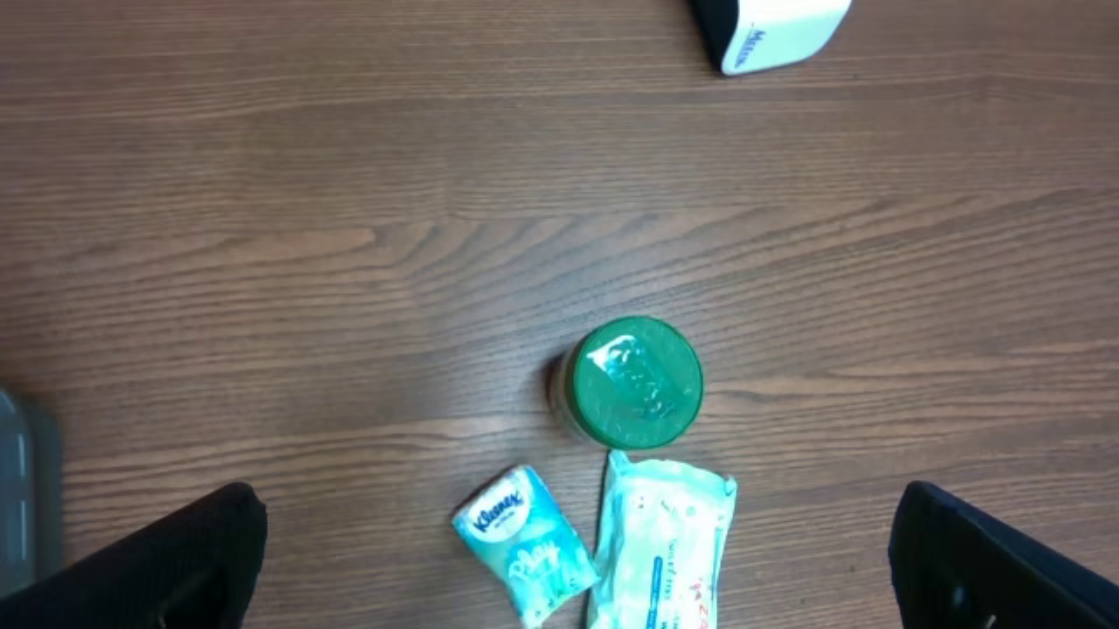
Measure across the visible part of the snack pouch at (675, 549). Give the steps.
Real size: about 6.9 cm
Opposite edges: (600, 539), (721, 556)
Size in pixels = sqrt((721 - 600)^2 + (556 - 539)^2) = 122 px
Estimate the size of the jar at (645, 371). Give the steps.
Real size: about 6.8 cm
Opposite edges: (583, 434), (682, 335)
Size in pixels = sqrt((682 - 583)^2 + (434 - 335)^2) = 140 px
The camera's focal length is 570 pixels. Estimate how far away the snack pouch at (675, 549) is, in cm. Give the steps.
Depth = focal length * real size / size in pixels = 570 * 6.9 / 122 = 32.2 cm
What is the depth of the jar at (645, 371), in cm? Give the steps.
Depth = focal length * real size / size in pixels = 570 * 6.8 / 140 = 27.7 cm
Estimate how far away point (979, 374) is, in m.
0.398
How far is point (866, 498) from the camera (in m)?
0.368
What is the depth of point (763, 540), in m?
0.353
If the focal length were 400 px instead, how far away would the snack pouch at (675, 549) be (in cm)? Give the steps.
Depth = focal length * real size / size in pixels = 400 * 6.9 / 122 = 22.6 cm
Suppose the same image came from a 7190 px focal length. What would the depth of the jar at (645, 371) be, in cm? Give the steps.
Depth = focal length * real size / size in pixels = 7190 * 6.8 / 140 = 349.2 cm
